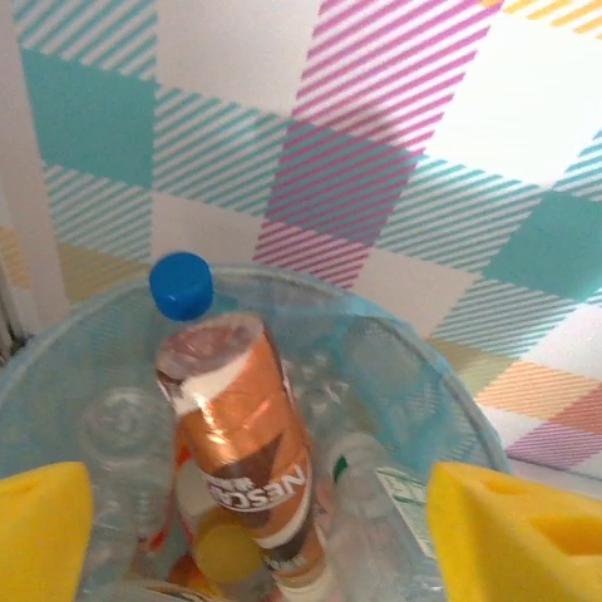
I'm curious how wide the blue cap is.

2.9 centimeters

